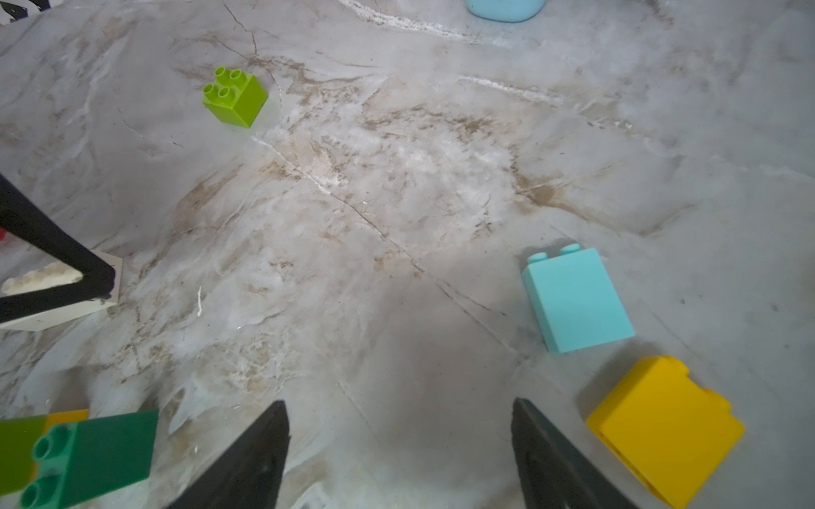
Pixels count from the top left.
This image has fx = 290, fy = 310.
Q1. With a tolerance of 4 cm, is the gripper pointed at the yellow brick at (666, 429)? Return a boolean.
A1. False

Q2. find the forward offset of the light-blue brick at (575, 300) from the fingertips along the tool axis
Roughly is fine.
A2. Approx. 4 cm.

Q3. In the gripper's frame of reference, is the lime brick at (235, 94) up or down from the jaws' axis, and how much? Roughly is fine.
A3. Up 9 cm.

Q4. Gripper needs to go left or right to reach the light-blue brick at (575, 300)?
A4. Right.

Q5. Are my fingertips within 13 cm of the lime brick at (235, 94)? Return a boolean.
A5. False

